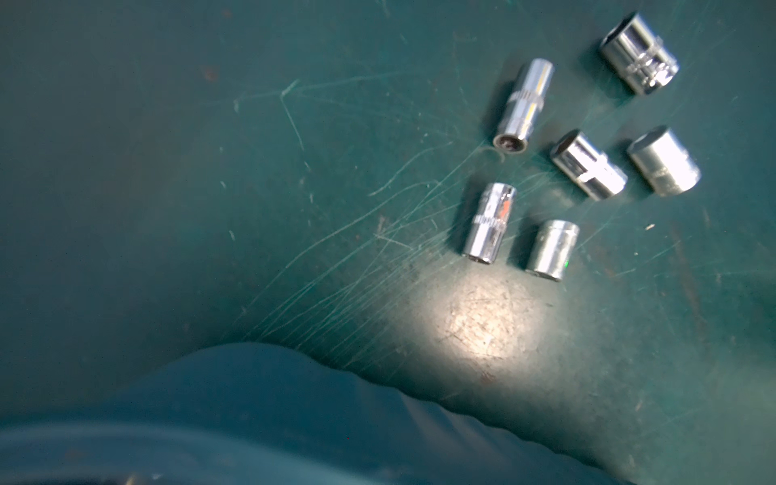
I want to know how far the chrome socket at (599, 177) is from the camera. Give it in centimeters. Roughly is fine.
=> 10
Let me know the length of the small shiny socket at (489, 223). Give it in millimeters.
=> 28
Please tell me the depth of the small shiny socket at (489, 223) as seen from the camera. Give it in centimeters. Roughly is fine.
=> 10
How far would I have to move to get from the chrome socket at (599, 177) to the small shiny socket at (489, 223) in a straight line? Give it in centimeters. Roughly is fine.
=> 4
